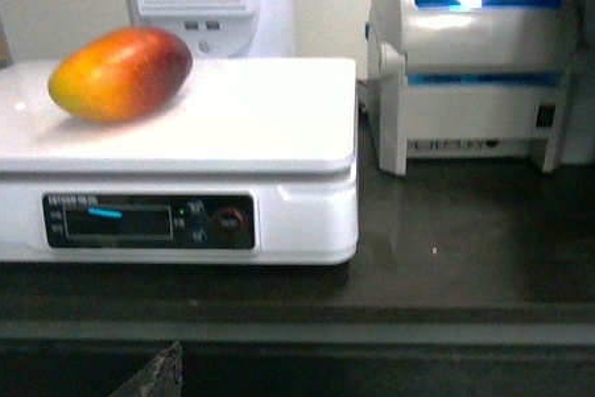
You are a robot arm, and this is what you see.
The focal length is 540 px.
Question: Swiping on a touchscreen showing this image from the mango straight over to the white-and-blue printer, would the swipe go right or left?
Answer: right

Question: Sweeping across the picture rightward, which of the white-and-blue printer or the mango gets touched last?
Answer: the white-and-blue printer

